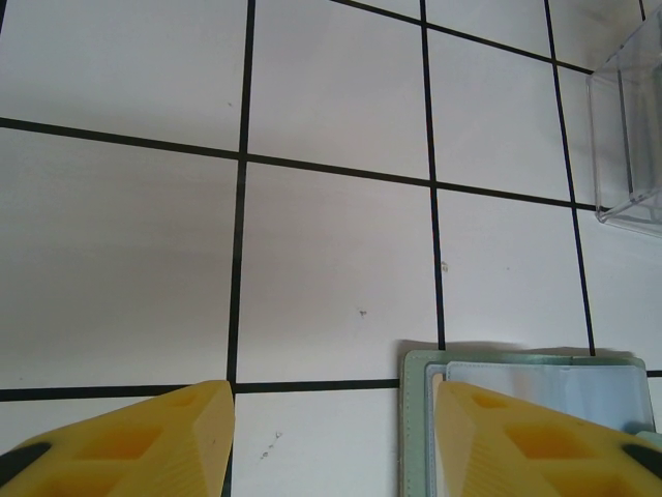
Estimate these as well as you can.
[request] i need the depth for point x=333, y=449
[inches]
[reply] approx. 6.8 inches
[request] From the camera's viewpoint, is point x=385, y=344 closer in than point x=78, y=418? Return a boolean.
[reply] false
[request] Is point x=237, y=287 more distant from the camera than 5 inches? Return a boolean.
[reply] true
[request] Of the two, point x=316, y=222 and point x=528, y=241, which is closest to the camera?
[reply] point x=316, y=222
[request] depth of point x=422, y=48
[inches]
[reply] approx. 9.2 inches
